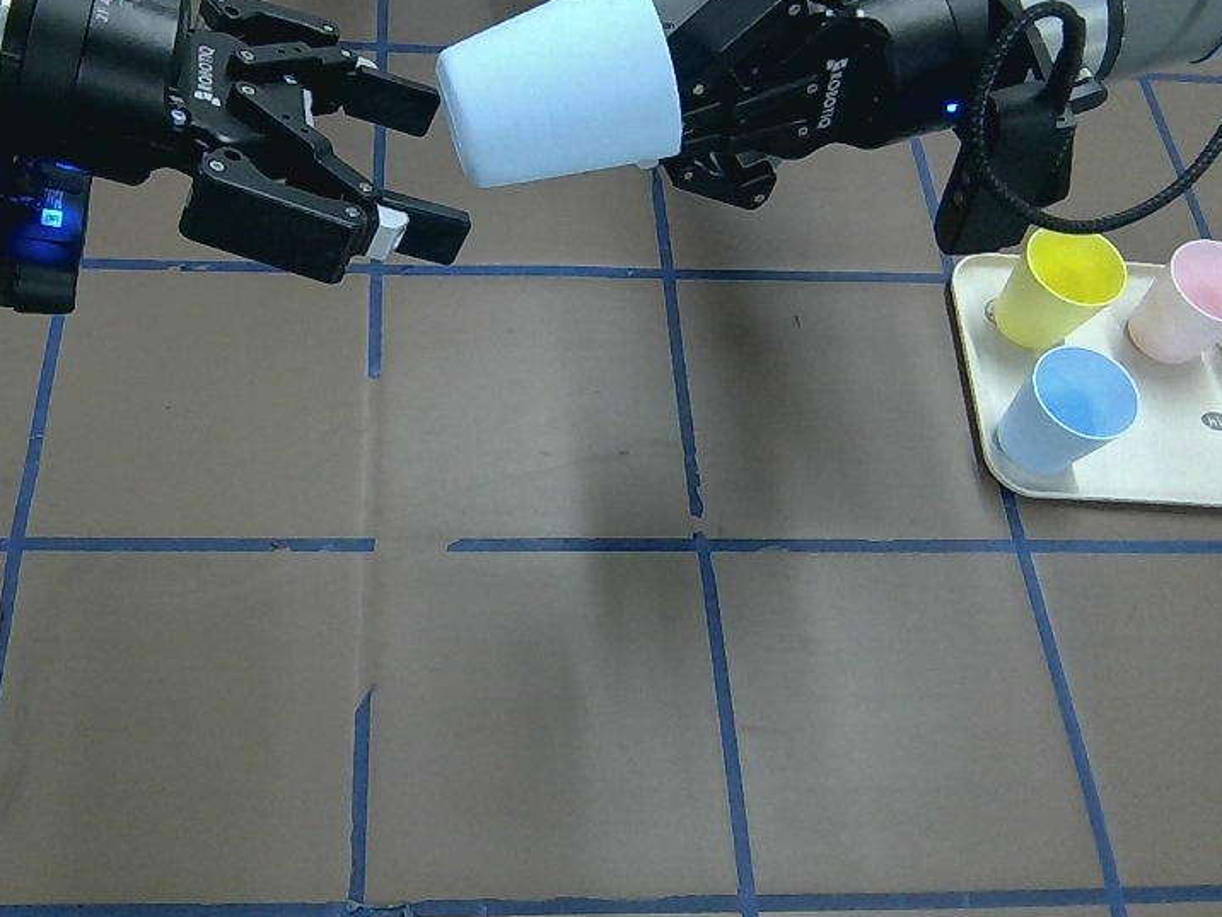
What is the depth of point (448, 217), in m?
0.45
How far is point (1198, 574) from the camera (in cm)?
86.8
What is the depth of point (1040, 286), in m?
0.91
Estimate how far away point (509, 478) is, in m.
0.88
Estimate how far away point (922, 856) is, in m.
0.77
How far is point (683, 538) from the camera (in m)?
0.86
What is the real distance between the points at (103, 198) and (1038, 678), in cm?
80.2
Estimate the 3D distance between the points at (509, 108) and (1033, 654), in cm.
61.0
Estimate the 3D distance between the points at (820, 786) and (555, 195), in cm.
50.6
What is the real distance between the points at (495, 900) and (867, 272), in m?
0.58
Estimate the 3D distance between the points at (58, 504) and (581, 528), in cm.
37.9
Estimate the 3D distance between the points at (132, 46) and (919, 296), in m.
0.76
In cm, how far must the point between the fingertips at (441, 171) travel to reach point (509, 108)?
4.3
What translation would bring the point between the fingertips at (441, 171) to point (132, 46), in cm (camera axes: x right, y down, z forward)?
-10.4, -2.9, -8.3
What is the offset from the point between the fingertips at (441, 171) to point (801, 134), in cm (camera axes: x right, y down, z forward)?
16.1, -2.4, 4.5
